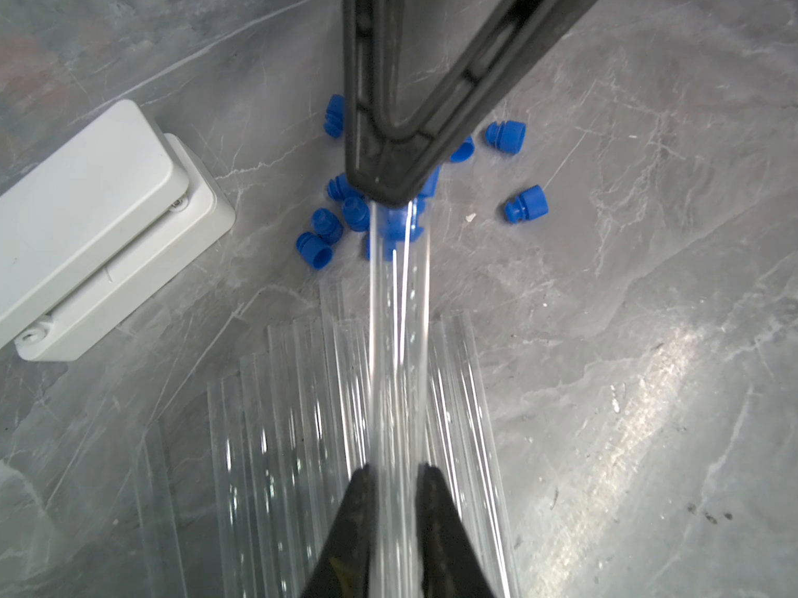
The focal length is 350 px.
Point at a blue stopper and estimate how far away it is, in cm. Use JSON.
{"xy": [505, 134], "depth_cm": 19.6}
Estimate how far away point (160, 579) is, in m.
0.184
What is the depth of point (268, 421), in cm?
19.4
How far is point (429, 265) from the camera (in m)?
0.196
